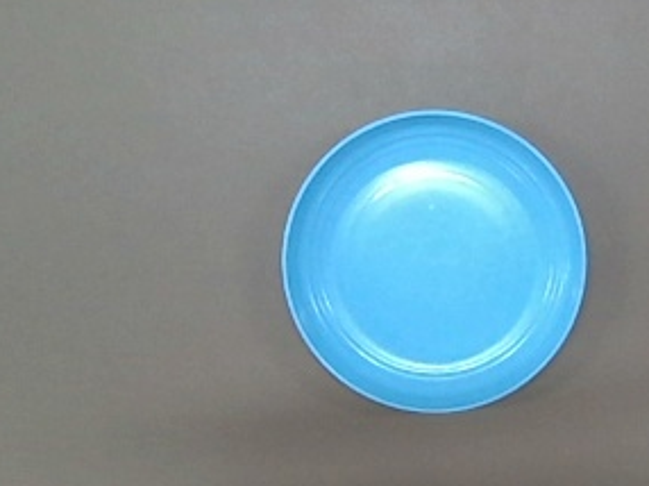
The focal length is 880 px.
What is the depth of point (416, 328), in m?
0.595
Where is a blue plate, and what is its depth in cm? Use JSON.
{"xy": [434, 255], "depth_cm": 59.1}
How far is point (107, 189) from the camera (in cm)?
58.6
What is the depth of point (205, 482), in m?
0.612
